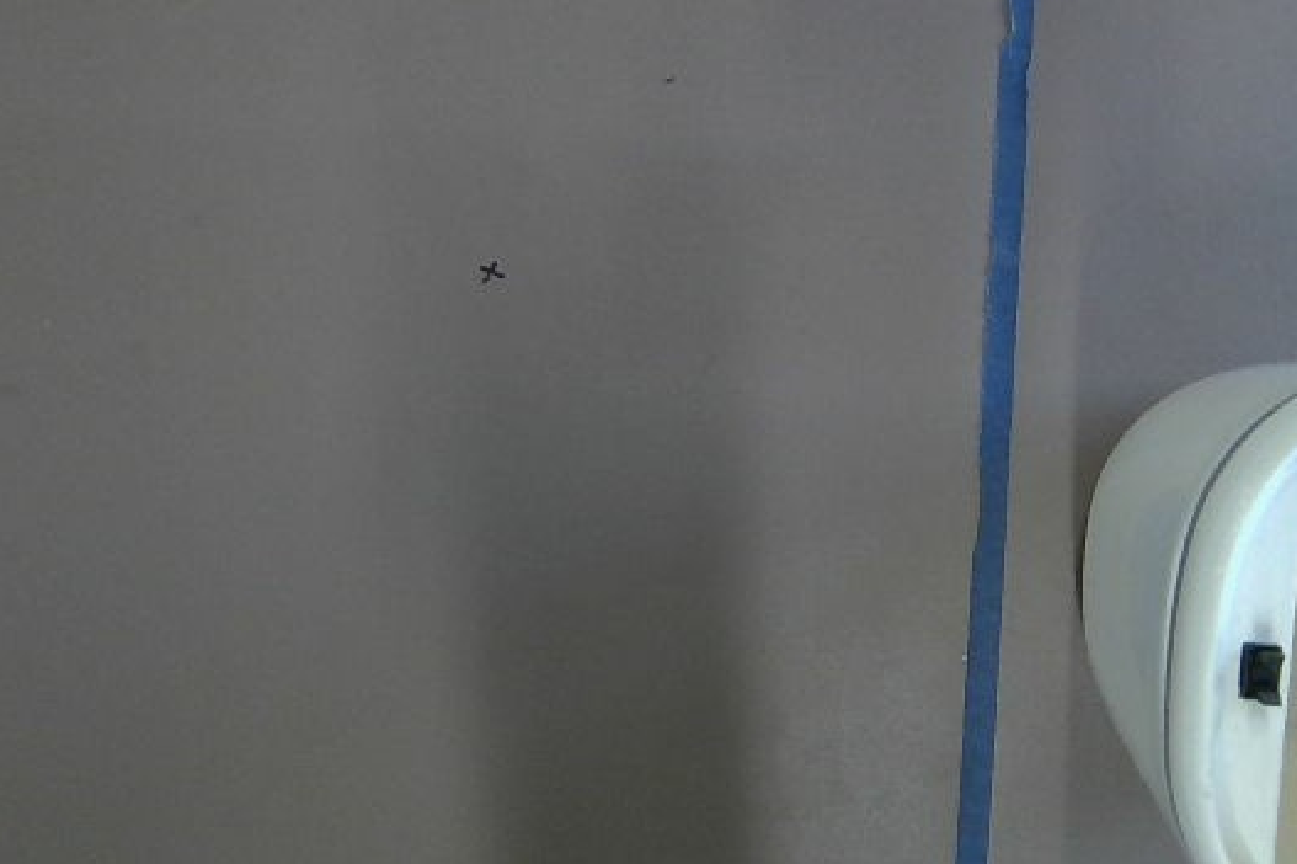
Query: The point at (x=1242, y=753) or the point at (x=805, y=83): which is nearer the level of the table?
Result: point at (x=805, y=83)
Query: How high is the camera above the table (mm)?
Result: 371
